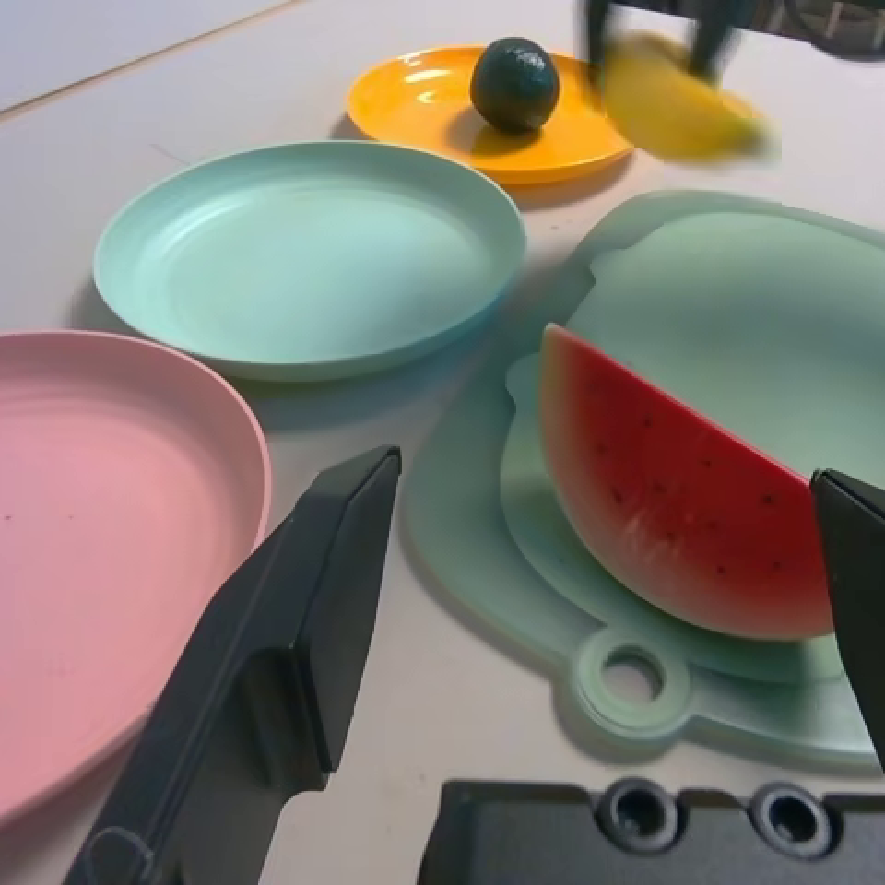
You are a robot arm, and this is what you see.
Against the avocado, in depth from the camera, the watermelon wedge is closer.
The photo shows the avocado, relative to the watermelon wedge, on the left.
Considering only the image's vertical axis, the way the avocado lies from the watermelon wedge is up.
